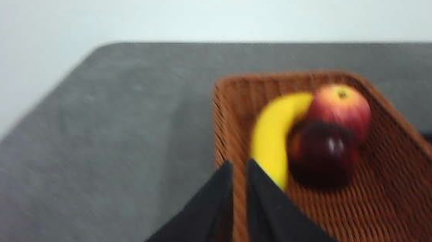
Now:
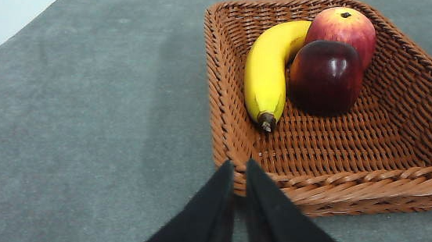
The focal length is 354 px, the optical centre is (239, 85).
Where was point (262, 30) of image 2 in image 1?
[267, 102]
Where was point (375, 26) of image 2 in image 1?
[370, 102]
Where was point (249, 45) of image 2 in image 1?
[254, 117]
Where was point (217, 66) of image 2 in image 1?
[224, 147]
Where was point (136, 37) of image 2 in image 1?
[149, 105]
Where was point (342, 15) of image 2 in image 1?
[339, 95]
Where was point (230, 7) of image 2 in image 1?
[237, 82]
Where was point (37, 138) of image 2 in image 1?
[58, 214]
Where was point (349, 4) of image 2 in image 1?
[347, 77]
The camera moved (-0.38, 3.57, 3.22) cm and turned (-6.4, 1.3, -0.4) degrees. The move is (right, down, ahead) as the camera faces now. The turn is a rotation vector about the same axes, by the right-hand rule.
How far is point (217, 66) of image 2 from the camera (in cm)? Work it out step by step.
In image 1: (224, 147)
Lens distortion: small
With the camera's turn undone = (224, 147) rotated by (6.4, -1.3, 0.4) degrees = (216, 107)
Shift in y = 107 − 66 = 41 px
Pixels from centre = 107 − 85 = 22 px
Depth = (focal length × move down − pixels from centre × move ahead) / shift = (354 × 3.57 − 22 × 3.22) / 41 = (1263.78 − 70.84) / 41 = 1192.94 / 41 = 29.1 cm
